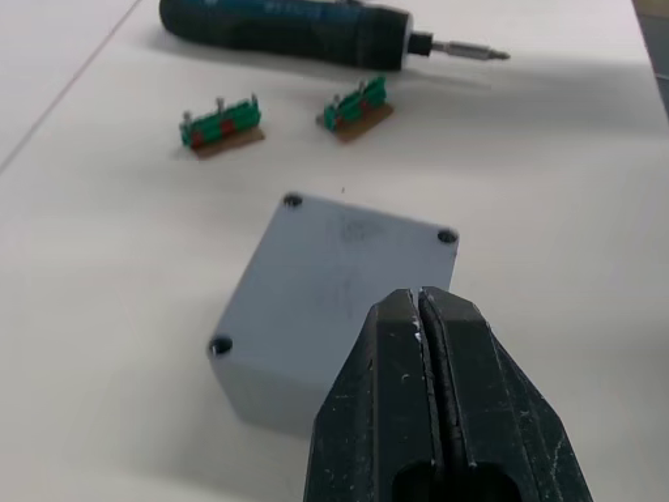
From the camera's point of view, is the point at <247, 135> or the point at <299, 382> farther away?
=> point at <247, 135>
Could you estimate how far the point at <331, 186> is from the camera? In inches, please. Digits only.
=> 11.6
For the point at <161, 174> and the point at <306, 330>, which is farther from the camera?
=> point at <161, 174>
